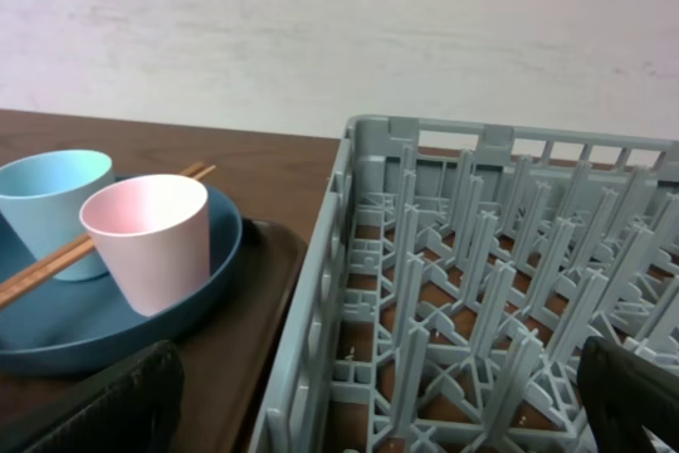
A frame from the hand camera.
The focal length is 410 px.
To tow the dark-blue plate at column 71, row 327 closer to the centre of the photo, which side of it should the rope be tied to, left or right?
right
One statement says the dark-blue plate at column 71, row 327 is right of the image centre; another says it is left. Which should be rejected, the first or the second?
the first
